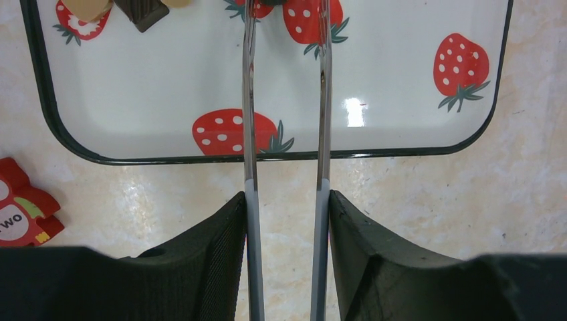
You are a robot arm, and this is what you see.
Imagine someone sliding the chocolate at 142,13 over to the red owl at 30,225. Right or left, in the image?
left
Which side of the image would the white strawberry-print tray at 140,89 move toward on its way to the red owl at 30,225, the left or the right?
left
For the red owl at 30,225 to reach the white strawberry-print tray at 140,89, which vertical direction in the image does it need to move?
up
